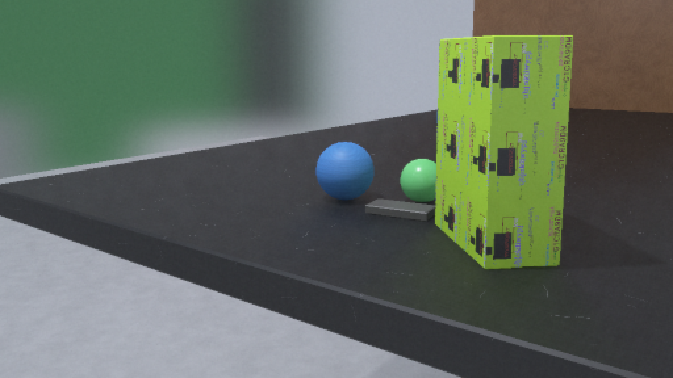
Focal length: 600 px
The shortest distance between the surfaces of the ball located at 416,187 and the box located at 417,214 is 1.7 cm.
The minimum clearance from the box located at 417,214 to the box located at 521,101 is 1.0 cm.
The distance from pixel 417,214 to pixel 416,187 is 4.6 cm.
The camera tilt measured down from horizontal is 13 deg.
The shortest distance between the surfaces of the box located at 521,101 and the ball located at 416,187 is 5.4 cm.
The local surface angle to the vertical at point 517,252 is 0 deg.
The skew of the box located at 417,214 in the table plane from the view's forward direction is 62 deg.
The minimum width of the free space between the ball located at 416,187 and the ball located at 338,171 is 2.5 cm.
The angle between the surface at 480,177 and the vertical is 0 deg.
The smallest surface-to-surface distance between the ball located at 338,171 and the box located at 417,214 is 1.8 cm.
